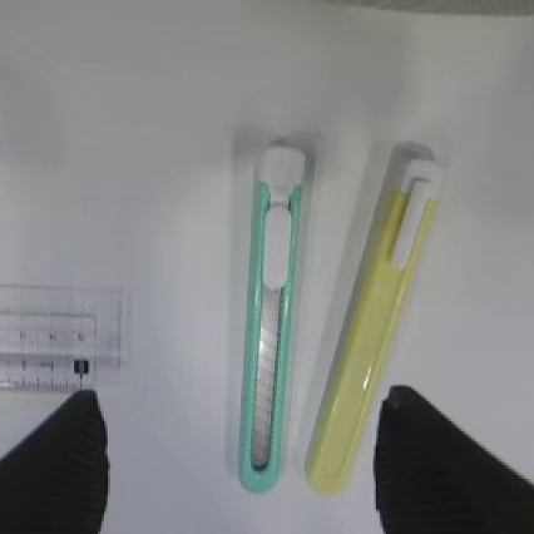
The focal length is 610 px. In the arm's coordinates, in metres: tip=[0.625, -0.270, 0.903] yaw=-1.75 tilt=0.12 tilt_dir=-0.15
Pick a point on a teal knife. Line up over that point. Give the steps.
Teal knife: at (268, 320)
Going straight down, the gripper lands at: (232, 260)
Error right in the picture ≈ 0.013 m
Error up in the picture ≈ -0.022 m
Picture right, in the arm's axes = (cos(yaw), sin(yaw)) = (cos(-1.75), sin(-1.75)) = (-0.178, -0.984)
Picture up, in the arm's axes = (-sin(yaw), cos(yaw)) = (0.984, -0.178)
Move = error right × picture right + error up × picture up = 0.013 × (-0.178, -0.984) + (-0.022) × (0.984, -0.178) = (-0.024, -0.009) m
New position = tip + move = (0.625, -0.270) + (-0.024, -0.009) = (0.601, -0.279) m
Distance to move = √((-0.024)² + (-0.009)²) = 0.026 m
Already lined up (within 0.02 m)? 0.026 ≥ 0.02, so no
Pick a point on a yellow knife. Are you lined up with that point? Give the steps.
Yellow knife: at (372, 320)
Going straight down, the gripper lands at: (232, 260)
Error right in the picture ≈ 0.050 m
Error up in the picture ≈ -0.020 m
Picture right, in the arm's axes = (cos(yaw), sin(yaw)) = (cos(-1.75), sin(-1.75)) = (-0.178, -0.984)
Picture up, in the arm's axes = (-sin(yaw), cos(yaw)) = (0.984, -0.178)
Move = error right × picture right + error up × picture up = 0.050 × (-0.178, -0.984) + (-0.020) × (0.984, -0.178) = (-0.029, -0.046) m
New position = tip + move = (0.625, -0.270) + (-0.029, -0.046) = (0.596, -0.316) m
Distance to move = √((-0.029)² + (-0.046)²) = 0.054 m
Lined up (within 0.02 m)? 0.054 ≥ 0.02, so no
